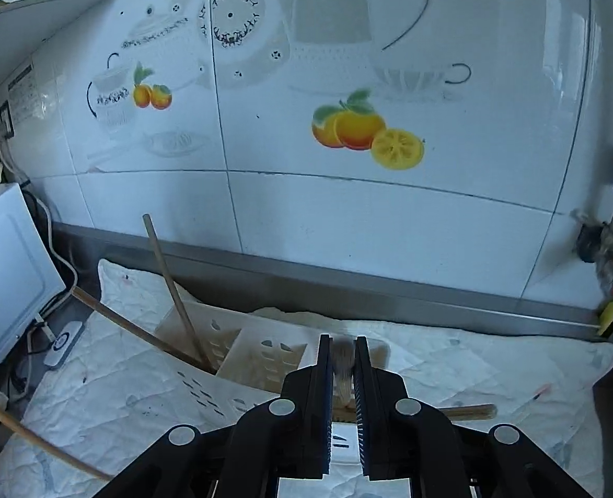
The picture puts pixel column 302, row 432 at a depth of 2.9 in.
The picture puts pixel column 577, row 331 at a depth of 10.1 in.
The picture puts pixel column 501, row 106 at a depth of 8.1 in.
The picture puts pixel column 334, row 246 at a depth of 13.5 in.
